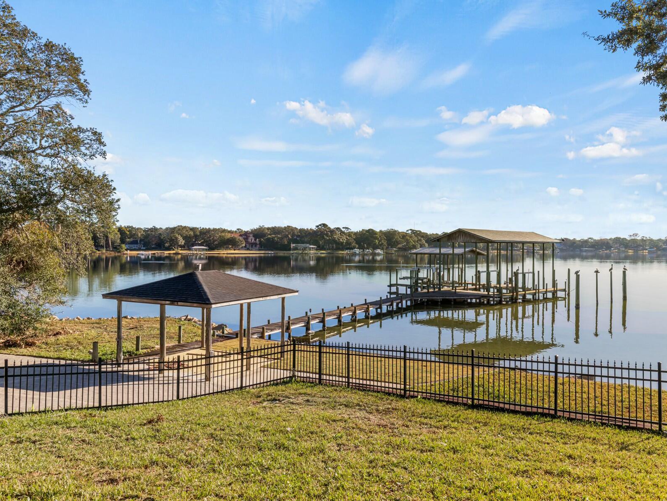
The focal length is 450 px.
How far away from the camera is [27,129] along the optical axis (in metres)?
21.3

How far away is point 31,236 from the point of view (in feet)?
72.2

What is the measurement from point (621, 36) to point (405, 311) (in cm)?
2863

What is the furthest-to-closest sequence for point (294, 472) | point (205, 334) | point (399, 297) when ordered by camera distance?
1. point (399, 297)
2. point (205, 334)
3. point (294, 472)

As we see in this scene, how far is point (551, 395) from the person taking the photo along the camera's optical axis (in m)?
13.1

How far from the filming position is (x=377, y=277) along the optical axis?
7447cm

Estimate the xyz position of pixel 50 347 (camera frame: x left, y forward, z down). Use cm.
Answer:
(1166, 1882, 402)

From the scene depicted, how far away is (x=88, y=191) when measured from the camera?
2208 cm

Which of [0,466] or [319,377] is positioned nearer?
[0,466]

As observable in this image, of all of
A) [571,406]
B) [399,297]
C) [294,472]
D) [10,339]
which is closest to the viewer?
[294,472]

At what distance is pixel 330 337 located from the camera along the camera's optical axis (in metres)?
28.0

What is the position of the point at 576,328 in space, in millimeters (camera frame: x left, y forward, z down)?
(-17001, 30957, 5468)

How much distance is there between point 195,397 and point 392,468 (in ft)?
21.9

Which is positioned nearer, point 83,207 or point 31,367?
point 31,367

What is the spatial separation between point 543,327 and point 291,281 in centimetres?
3974

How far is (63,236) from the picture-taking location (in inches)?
896

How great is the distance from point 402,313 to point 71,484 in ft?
107

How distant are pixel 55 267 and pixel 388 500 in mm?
22618

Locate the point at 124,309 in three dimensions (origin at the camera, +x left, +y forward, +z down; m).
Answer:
(18.13, 39.36, 5.16)

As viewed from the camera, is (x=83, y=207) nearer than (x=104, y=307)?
Yes

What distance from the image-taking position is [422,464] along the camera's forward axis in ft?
23.7

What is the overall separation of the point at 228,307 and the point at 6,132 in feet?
77.4

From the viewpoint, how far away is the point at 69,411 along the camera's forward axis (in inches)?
408
